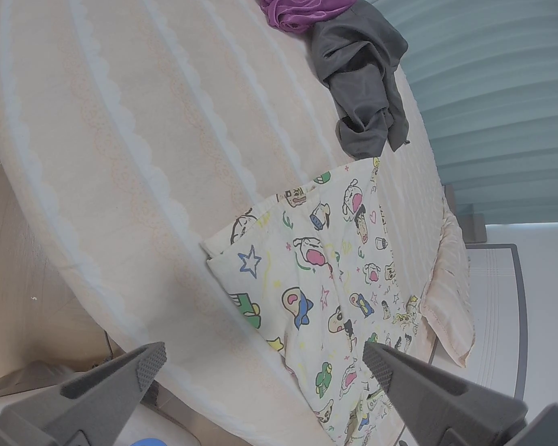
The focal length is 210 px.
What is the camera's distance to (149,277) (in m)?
0.131

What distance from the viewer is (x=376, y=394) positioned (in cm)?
33.6

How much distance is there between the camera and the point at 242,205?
18.8cm

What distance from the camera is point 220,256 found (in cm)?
14.7

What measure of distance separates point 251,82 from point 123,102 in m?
0.141

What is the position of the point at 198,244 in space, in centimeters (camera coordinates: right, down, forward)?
(-6.3, 1.6, 15.7)

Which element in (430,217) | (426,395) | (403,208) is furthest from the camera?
(430,217)

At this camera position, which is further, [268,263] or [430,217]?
[430,217]

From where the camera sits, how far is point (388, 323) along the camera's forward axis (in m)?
0.374

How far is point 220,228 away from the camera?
0.171m

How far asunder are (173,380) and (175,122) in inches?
8.59

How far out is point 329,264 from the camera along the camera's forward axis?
25.1 centimetres

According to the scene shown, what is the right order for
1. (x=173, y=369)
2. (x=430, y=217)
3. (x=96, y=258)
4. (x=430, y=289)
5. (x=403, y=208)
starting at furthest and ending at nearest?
1. (x=430, y=217)
2. (x=430, y=289)
3. (x=403, y=208)
4. (x=173, y=369)
5. (x=96, y=258)

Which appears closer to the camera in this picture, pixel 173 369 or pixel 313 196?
pixel 173 369

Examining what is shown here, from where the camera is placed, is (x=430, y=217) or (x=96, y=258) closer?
(x=96, y=258)

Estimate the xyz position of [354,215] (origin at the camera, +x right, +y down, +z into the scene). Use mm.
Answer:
(109, -12, 298)

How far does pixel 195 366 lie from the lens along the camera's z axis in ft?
0.467

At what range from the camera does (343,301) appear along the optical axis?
27.1 cm

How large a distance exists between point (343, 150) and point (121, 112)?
0.293 m

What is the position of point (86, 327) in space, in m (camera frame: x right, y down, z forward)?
(-0.478, 0.249, 0.351)

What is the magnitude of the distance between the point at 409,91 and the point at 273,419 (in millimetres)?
1354

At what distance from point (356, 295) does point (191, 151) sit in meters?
0.290

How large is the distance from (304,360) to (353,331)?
0.126m
